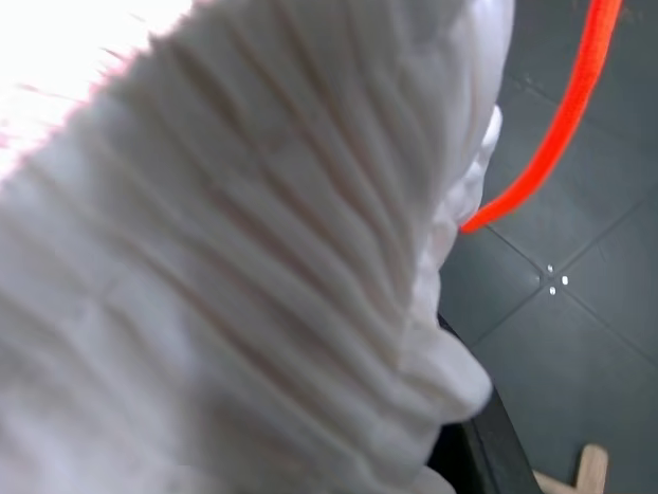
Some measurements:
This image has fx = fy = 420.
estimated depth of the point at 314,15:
3.7 in
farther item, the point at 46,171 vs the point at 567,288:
the point at 567,288
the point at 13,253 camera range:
3.2 in
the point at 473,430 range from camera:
2.8 in
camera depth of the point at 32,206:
3.3 in
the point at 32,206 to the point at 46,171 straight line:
0.4 in
